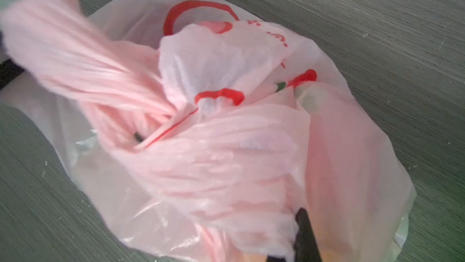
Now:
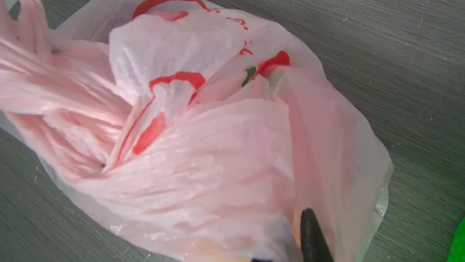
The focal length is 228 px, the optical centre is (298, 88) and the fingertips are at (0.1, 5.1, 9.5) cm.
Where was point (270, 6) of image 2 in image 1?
[290, 16]
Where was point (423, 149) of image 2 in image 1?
[439, 173]
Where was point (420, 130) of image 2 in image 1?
[436, 154]
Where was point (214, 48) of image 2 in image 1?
[256, 65]
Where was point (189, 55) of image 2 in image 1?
[234, 71]
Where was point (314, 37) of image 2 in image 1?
[333, 51]
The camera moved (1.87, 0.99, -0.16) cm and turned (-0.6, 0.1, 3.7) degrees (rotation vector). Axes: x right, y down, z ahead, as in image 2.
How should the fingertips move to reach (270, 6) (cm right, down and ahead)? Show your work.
Same point in image 1: (290, 16)
Lens distortion: small
Corrected for the turn = (290, 16) rotated by (0.6, -0.1, -3.7) degrees = (285, 14)
Disparity in x = 285 - 270 = 15 px
Pixels from centre = 285 - 298 = -13 px
Depth = (focal length × move right - pixels from centre × move ahead) / disparity = (228 × 1.87 - (-13) × (-0.16)) / 15 = (426.36 - 2.08) / 15 = 424.28 / 15 = 28.3 cm
Right of the camera ≈ -3.4 cm
Down from the camera ≈ -9.5 cm
From the fingertips = (right, down, depth) - fingertips = (-3.4, -9.5, 28.3) - (0.1, 5.1, 9.5) = (-3.5, -14.6, 18.8) cm
Between the fingers? no
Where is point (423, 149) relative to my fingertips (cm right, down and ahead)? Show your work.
Same point in image 1: (439, 173)
Lens distortion: small
Corrected for the turn = (439, 173) rotated by (0.6, -0.1, -3.7) degrees = (443, 161)
Disparity in x = 443 - 423 = 20 px
Pixels from centre = 443 - 298 = 145 px
Depth = (focal length × move right - pixels from centre × move ahead) / disparity = (228 × 1.87 - 145 × (-0.16)) / 20 = (426.36 - (-23.2)) / 20 = 449.56 / 20 = 22.5 cm
Right of the camera ≈ 12.4 cm
Down from the camera ≈ 5.6 cm
From the fingertips = (right, down, depth) - fingertips = (12.4, 5.6, 22.5) - (0.1, 5.1, 9.5) = (12.3, 0.5, 13.0) cm
Between the fingers? no
